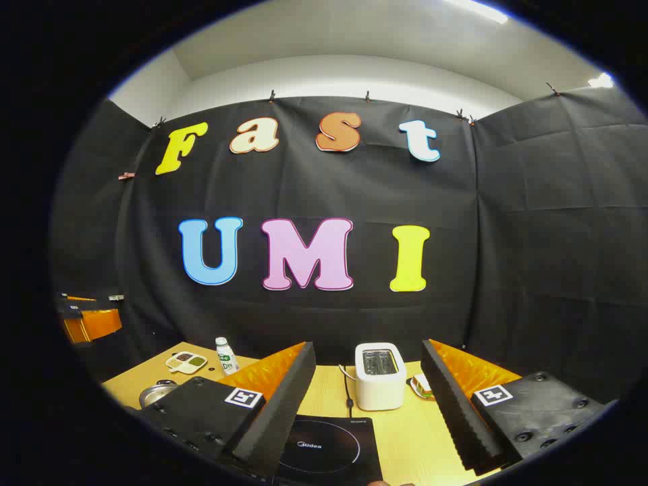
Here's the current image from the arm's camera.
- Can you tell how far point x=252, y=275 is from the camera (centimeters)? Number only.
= 88.6
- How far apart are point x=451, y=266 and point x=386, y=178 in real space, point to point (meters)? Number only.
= 0.547
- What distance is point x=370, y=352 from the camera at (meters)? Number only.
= 0.564
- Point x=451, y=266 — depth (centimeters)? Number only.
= 86.1
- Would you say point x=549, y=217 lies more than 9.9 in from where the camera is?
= Yes
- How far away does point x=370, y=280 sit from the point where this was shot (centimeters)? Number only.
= 86.8
